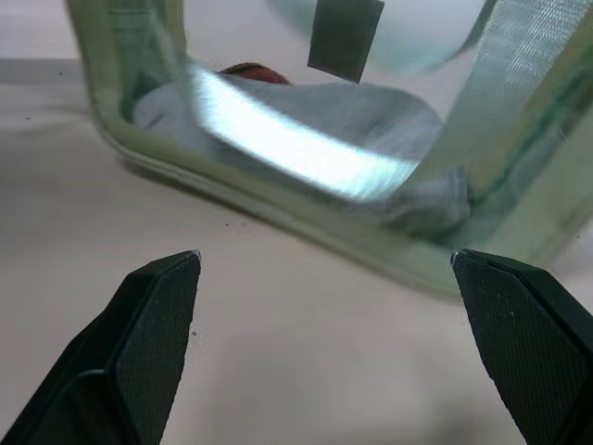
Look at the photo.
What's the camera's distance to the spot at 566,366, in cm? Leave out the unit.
6.1
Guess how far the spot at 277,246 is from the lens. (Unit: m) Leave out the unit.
0.190
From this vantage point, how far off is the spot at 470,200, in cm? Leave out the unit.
16.8
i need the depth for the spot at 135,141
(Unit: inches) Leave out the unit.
7.8
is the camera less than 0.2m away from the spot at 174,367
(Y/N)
Y
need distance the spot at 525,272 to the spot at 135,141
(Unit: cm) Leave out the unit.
19.0
